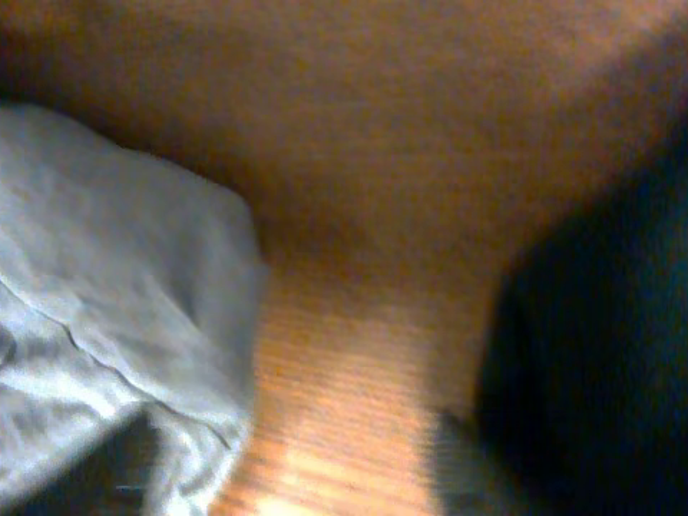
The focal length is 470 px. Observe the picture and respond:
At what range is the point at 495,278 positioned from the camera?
9.6cm

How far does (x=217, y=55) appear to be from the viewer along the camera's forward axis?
4.15 inches

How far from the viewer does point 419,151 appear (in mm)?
95

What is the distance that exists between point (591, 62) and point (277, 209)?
67 millimetres

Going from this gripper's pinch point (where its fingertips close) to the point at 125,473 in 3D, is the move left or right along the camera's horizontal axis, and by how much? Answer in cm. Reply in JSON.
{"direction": "left", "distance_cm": 2.2}

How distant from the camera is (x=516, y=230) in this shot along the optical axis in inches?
3.65

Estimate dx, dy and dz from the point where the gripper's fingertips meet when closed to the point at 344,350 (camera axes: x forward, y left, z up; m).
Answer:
(0.019, -0.010, 0.012)

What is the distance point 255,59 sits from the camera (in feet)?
0.336

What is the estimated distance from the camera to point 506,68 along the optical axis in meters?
0.087

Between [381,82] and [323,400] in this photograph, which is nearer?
[381,82]

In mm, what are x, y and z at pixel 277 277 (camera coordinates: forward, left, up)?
(115, 17, -5)

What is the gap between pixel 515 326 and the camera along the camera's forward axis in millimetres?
96

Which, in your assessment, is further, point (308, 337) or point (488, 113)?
point (308, 337)

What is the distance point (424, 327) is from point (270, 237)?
1.65 inches

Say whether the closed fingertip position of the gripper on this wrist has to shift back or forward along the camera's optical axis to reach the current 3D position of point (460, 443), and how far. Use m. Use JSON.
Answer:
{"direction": "back", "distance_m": 0.017}

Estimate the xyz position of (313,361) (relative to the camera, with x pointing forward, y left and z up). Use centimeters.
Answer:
(11.7, 0.8, -2.6)

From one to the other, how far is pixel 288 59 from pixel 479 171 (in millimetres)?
47

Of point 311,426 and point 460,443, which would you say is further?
point 311,426

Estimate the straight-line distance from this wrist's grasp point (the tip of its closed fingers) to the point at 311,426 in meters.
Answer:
0.029

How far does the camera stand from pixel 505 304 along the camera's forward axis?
0.317 ft

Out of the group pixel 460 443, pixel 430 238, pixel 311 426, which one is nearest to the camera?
pixel 460 443

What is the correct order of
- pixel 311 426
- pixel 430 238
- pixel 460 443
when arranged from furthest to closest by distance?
1. pixel 311 426
2. pixel 430 238
3. pixel 460 443

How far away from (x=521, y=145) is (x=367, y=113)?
0.030 meters

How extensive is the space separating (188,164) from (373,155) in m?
0.049

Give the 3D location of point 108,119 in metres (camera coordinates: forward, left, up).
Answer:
(0.121, 0.065, 0.038)

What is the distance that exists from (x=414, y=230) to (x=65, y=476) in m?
0.075

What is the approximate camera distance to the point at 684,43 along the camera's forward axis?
3.06 inches
